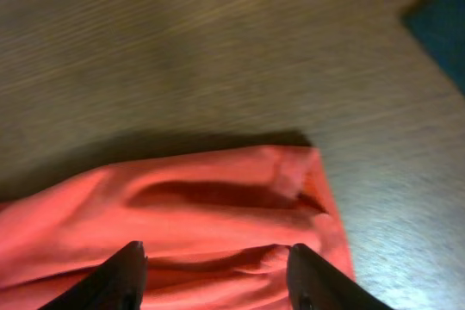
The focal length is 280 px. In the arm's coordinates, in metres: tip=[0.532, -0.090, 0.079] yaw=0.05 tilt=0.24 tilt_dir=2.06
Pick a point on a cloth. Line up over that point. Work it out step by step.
Cloth: pixel (217, 207)
Spot straight below the gripper: (229, 189)
Error right in the image ~ -0.006 m
Error up in the image ~ -0.010 m
Image right, in the arm's axes = (cos(yaw), sin(yaw)) = (cos(0.05), sin(0.05)) = (0.999, 0.050)
Image up, in the arm's axes = (-sin(yaw), cos(yaw)) = (-0.050, 0.999)
Move = error right * image right + error up * image up = -0.006 * (0.999, 0.050) + (-0.010) * (-0.050, 0.999) = (-0.005, -0.010) m
New position = tip + move = (0.532, -0.090) + (-0.005, -0.010) = (0.527, -0.100) m
Distance to move = sqrt((-0.005)**2 + (-0.010)**2) = 0.011 m
Lined up to begin with (within 0.02 m)? 0.011 < 0.02, so yes
